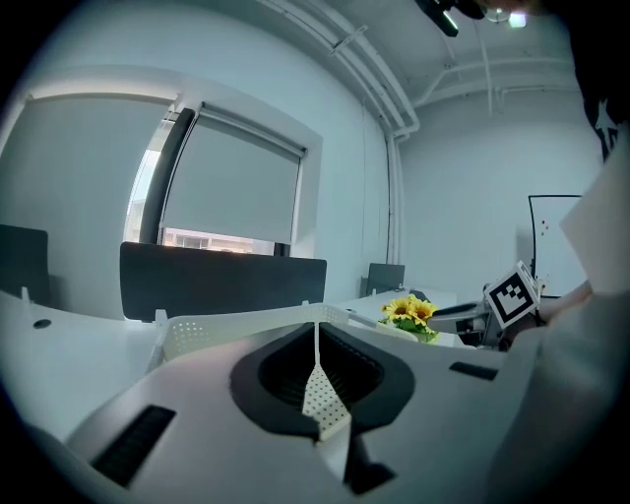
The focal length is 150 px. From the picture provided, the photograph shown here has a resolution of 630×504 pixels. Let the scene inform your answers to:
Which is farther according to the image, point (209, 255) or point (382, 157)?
point (382, 157)

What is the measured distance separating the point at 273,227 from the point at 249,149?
0.484 m

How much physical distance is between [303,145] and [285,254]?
2.484 ft

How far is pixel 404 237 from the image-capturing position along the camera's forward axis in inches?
61.54

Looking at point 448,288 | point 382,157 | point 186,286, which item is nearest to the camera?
point 186,286

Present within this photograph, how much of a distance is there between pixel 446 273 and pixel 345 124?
1.723m

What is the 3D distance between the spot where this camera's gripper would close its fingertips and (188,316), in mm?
247

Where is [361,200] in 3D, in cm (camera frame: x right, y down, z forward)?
(36.8, -40.7, 111.5)

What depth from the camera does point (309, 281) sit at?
0.669 metres

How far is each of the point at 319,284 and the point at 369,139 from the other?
4.943 ft

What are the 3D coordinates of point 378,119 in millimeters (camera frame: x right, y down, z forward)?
(812, -1701, 1454)

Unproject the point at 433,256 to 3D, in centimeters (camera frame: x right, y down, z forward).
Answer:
(128.9, 5.3, 137.4)

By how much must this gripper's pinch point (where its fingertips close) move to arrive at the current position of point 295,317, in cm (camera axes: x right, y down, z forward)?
(-5.4, 10.3, 22.5)

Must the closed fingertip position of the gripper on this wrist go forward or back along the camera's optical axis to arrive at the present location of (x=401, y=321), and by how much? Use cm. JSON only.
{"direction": "forward", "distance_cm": 23.5}

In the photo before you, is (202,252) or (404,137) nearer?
(202,252)

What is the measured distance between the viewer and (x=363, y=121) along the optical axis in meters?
1.189

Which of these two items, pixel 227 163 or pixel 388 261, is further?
pixel 388 261

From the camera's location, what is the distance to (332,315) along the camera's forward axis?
1.187 feet

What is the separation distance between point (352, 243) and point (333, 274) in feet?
0.941

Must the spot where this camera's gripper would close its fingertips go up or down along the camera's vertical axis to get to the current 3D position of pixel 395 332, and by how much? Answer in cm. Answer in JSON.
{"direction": "down", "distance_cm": 9.8}

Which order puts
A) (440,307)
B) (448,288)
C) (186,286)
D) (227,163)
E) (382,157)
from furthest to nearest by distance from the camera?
(382,157), (448,288), (440,307), (227,163), (186,286)

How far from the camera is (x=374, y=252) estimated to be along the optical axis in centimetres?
128.7

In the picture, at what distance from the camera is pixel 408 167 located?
5.236 feet

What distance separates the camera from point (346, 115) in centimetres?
97.9

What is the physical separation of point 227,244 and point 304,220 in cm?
46.3

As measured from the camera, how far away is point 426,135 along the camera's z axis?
139.1cm

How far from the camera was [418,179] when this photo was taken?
1.506 meters
